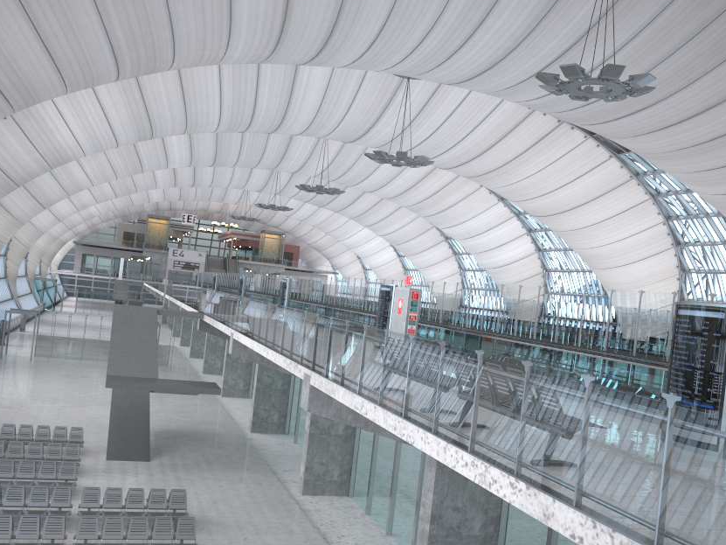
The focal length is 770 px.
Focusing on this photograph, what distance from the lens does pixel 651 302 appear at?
1493 cm

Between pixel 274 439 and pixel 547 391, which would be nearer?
pixel 547 391

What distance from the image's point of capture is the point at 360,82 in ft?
149

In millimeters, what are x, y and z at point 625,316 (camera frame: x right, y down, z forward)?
(5340, 891, 15652)

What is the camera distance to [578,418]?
20.2 feet

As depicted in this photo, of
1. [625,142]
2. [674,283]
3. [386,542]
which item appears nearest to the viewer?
[386,542]

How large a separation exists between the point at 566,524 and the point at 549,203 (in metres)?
50.9

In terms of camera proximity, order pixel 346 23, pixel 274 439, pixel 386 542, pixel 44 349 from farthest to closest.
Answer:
pixel 44 349
pixel 274 439
pixel 346 23
pixel 386 542

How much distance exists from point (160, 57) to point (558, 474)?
89.5ft

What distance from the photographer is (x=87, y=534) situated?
56.3 feet

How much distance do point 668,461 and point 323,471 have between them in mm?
20684

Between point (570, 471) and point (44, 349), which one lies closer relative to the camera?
point (570, 471)

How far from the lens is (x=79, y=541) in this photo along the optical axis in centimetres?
1813

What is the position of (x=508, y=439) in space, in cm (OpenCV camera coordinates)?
(136, 156, 717)

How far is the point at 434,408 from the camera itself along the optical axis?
8865mm

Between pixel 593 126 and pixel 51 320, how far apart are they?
115 ft

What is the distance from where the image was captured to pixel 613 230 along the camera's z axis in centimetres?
5487

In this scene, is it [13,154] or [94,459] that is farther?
[13,154]

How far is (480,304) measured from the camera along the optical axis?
862 inches

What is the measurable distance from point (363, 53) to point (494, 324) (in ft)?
53.4

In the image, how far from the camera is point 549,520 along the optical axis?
6403 millimetres

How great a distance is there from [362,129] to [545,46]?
20.0 metres

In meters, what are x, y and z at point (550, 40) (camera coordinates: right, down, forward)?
(7.60, -9.36, 31.46)
